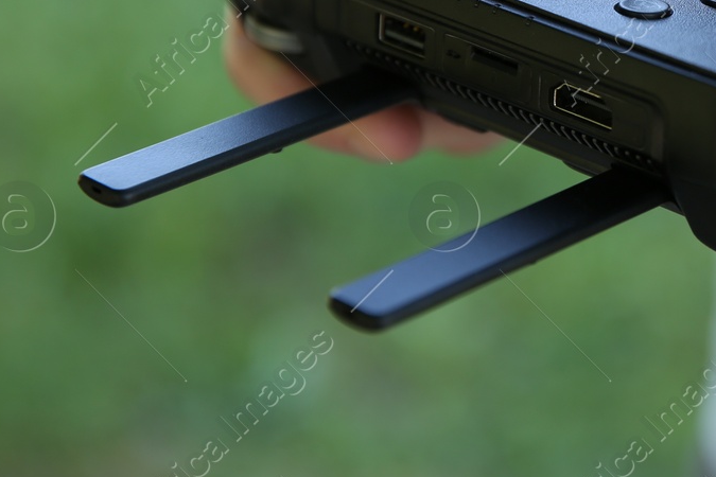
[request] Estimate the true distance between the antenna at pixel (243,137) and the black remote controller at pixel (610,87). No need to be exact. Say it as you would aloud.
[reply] Seven centimetres
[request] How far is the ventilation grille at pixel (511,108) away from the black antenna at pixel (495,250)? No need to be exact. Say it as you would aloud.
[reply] Six centimetres
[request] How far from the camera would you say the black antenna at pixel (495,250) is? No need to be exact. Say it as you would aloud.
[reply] Forty-two centimetres
